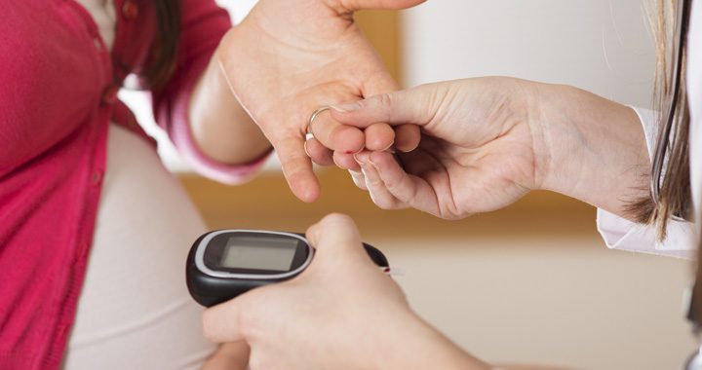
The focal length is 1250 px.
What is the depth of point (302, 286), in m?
0.600
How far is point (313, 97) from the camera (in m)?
0.744
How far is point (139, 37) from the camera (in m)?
0.895
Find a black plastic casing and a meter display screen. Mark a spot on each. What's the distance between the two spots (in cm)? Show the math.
Black plastic casing: pixel (238, 285), depth ≈ 62.0 cm
Meter display screen: pixel (258, 252), depth ≈ 64.1 cm
Offset across the image ≈ 1.8 cm
Depth offset = 64.1 − 62.0 = 2.1 cm
Straight-line distance = √(offset across the image² + depth offset²) = √(1.8² + 2.1²) = 2.8 cm
